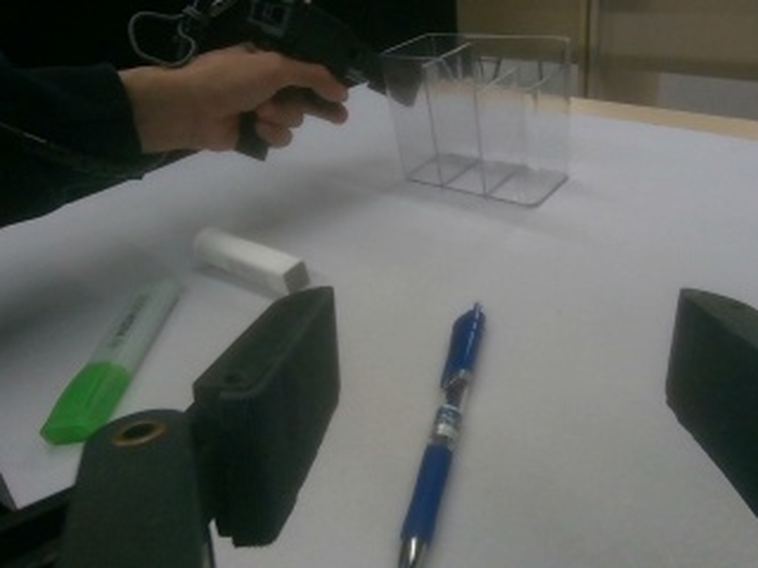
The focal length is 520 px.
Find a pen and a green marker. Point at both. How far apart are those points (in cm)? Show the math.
Pen: pixel (470, 325), depth ~ 26.4 cm
Green marker: pixel (88, 398), depth ~ 25.2 cm
Gap in the image plane ~ 19.1 cm
Depth gap = 26.4 - 25.2 = 1.2 cm
Straight-line distance = sqrt(gap in the image plane**2 + depth gap**2) = sqrt(19.1**2 + 1.2**2) = 19.1 cm
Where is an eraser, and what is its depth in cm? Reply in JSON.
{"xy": [245, 259], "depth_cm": 32.4}
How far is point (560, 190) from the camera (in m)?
0.386
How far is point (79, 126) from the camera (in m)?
0.301
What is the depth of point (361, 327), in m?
0.288
